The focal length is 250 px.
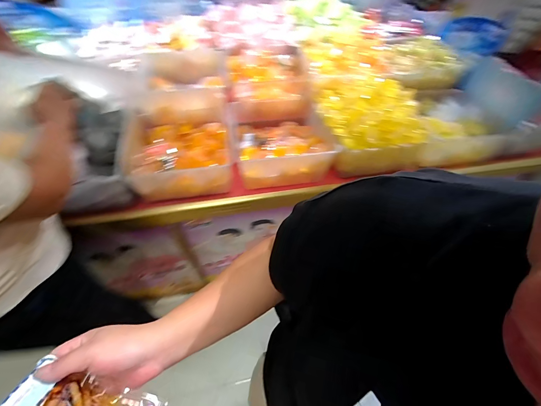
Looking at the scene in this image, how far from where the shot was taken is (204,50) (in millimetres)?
1037

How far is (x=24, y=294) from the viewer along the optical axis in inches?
19.71

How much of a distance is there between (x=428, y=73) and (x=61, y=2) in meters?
1.521

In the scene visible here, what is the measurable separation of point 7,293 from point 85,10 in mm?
1202

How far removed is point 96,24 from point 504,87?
1.669 metres

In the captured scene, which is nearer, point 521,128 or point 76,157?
point 76,157

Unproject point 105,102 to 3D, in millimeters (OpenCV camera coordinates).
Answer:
(-484, -295, 740)

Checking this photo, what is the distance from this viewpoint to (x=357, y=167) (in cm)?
81.9

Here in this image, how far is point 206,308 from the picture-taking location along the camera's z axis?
0.298 meters

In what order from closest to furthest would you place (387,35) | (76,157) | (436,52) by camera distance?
1. (76,157)
2. (436,52)
3. (387,35)

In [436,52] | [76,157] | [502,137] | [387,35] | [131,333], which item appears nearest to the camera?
[131,333]

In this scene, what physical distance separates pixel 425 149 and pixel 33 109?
1.049 meters

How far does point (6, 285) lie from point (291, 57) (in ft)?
3.606

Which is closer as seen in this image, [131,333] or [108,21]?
[131,333]

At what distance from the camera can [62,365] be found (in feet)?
0.776

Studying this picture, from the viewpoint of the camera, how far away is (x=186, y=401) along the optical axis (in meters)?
1.004

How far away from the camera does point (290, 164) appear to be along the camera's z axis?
0.739m

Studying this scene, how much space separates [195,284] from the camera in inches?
49.37

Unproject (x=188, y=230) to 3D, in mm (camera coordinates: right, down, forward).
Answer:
(-293, 98, 898)

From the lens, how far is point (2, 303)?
46.6 cm

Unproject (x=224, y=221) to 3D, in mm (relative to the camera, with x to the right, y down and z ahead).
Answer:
(-160, 64, 884)

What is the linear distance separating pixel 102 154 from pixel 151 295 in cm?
79.8
